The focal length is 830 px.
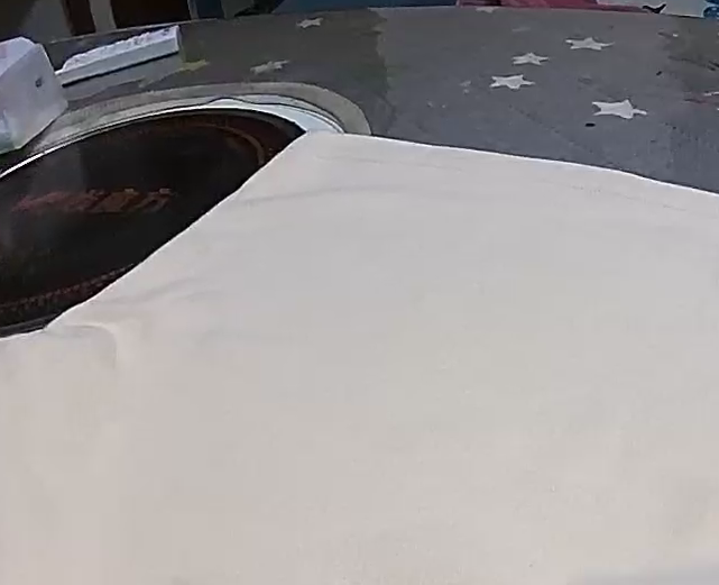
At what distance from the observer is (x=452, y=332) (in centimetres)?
25.2

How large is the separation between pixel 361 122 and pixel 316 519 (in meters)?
0.277

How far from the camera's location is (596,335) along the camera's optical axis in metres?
0.239

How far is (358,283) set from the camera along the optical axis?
0.286m

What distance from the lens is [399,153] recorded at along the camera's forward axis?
1.228 feet

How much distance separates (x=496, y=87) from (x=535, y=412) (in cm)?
28.3

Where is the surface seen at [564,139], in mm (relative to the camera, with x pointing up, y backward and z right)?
(74, -381, 94)

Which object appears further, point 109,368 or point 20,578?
point 109,368

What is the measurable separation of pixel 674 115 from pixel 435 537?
298 mm

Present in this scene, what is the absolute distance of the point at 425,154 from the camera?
368 mm

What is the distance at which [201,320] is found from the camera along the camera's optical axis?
282mm

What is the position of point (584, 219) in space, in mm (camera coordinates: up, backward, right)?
(28, -300, 82)

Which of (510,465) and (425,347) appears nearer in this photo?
(510,465)

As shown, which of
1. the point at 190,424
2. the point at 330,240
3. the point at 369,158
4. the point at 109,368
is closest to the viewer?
the point at 190,424

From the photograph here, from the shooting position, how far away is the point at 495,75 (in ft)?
1.548

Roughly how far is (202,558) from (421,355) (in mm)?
89

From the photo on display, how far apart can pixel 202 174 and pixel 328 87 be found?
4.53 inches

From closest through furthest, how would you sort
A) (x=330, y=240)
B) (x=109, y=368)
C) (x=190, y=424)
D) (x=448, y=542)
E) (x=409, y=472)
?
(x=448, y=542)
(x=409, y=472)
(x=190, y=424)
(x=109, y=368)
(x=330, y=240)

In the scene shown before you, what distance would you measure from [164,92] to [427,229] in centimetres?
31.3

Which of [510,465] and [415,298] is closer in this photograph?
[510,465]

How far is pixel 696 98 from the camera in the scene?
0.415m

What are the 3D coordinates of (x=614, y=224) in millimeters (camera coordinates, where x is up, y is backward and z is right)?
(27, -294, 91)

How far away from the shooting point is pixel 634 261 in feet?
0.891
